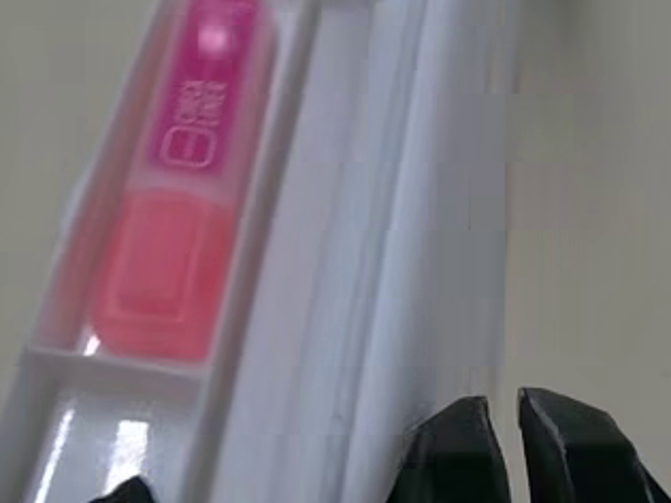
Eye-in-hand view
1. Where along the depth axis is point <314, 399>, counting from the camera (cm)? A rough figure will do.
The camera is 9cm from point <314, 399>.
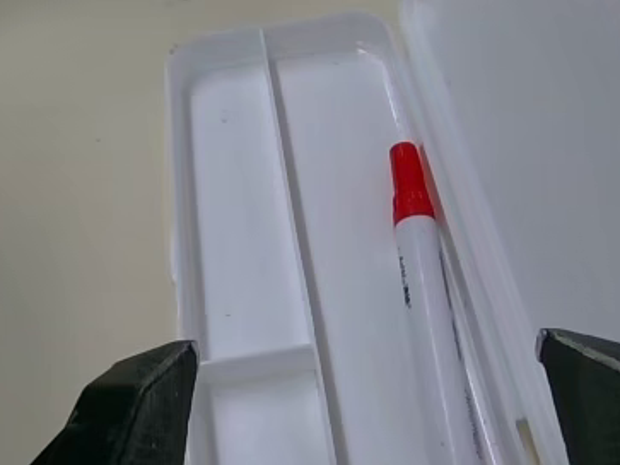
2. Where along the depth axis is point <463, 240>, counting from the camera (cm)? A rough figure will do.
The camera is 21cm from point <463, 240>.
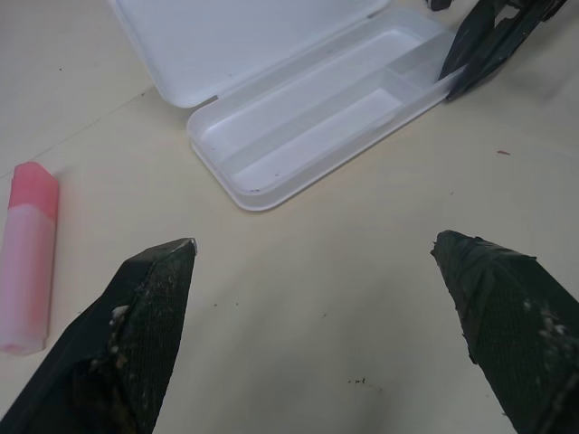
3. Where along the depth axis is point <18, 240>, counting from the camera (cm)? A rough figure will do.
The camera is 20cm from point <18, 240>.
